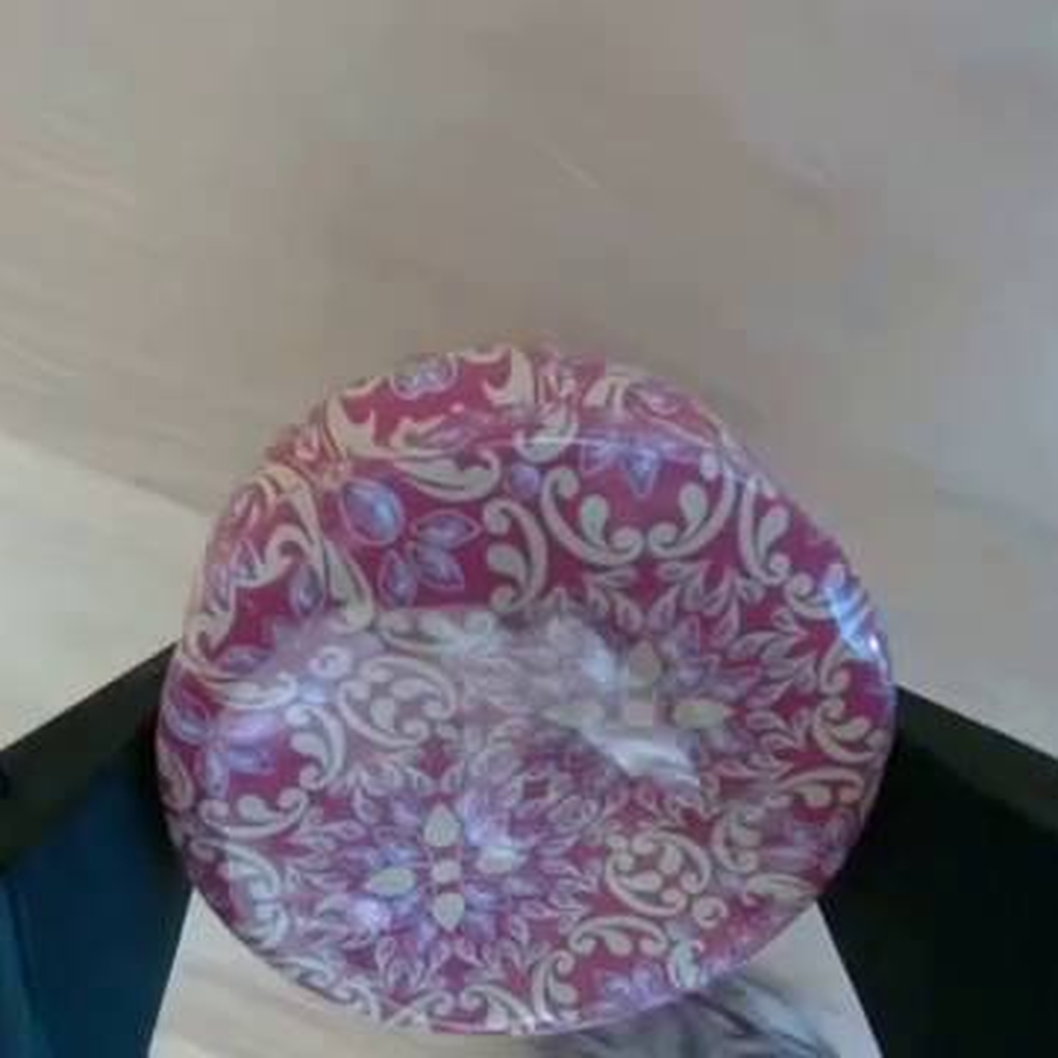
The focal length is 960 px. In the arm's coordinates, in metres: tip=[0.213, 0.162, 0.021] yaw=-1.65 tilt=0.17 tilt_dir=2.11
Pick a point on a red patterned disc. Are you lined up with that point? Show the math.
Red patterned disc: pixel (521, 692)
Spot straight below the gripper: (504, 684)
Offset right in the picture ≈ 0.002 m
Offset up in the picture ≈ 0.019 m
Picture right, in the arm's axes = (cos(yaw), sin(yaw)) = (cos(-1.65), sin(-1.65)) = (-0.079, -0.997)
Picture up, in the arm's axes = (-sin(yaw), cos(yaw)) = (0.997, -0.079)
Move = offset right × picture right + offset up × picture up = 0.002 × (-0.079, -0.997) + 0.019 × (0.997, -0.079) = (0.019, -0.003) m
New position = tip + move = (0.213, 0.162) + (0.019, -0.003) = (0.232, 0.159) m
Length of the move = √(0.019² + (-0.003)²) = 0.019 m
Lined up (within 0.02 m)? 0.019 < 0.02, so yes
